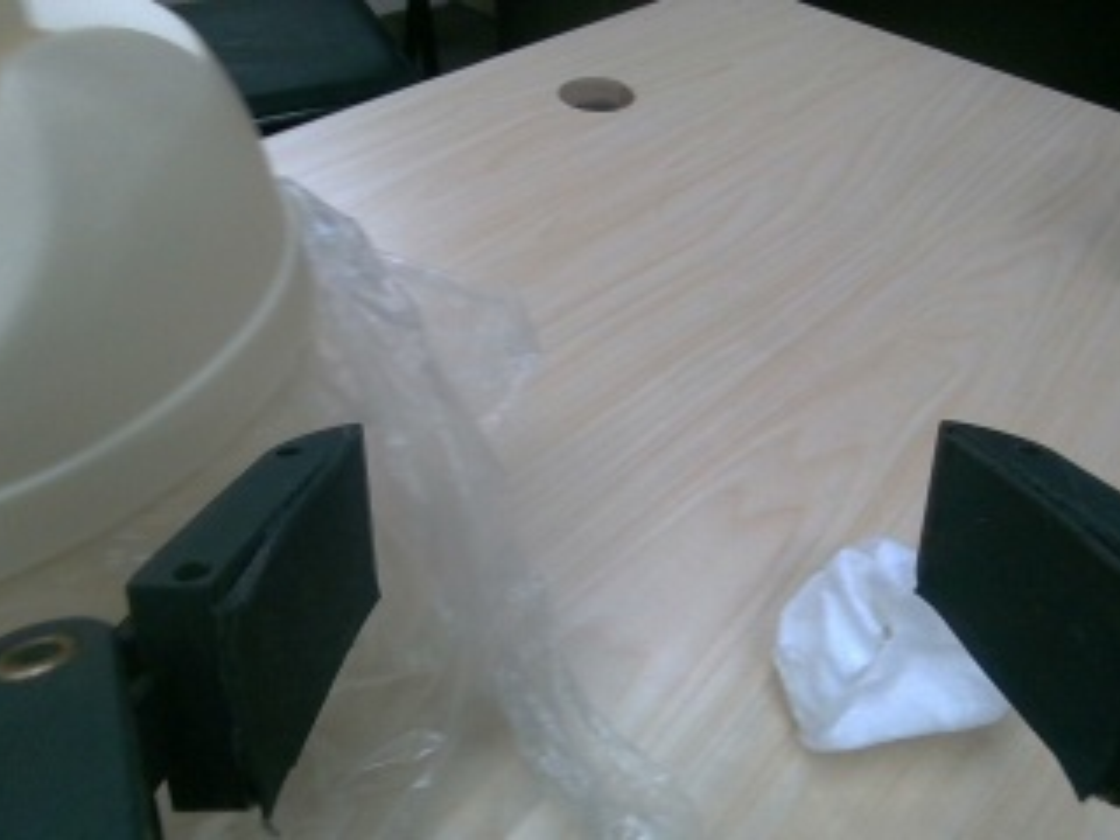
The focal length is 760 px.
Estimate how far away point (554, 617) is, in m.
0.242
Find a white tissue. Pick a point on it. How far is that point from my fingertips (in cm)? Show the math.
Where the fingertips would meet: at (639, 470), depth ≈ 11.4 cm
White tissue: at (887, 680), depth ≈ 20.7 cm
Ahead = object depth - fingertip depth = 20.7 - 11.4 = 9.3 cm
Right of the fingertips ≈ 7.6 cm
Down from the fingertips ≈ 6.4 cm
Distance = √(ahead² + right² + down²) = √(9.3² + 7.6² + 6.4²) = 13.6 cm
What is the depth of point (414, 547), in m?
0.169
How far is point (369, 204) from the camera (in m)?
0.396
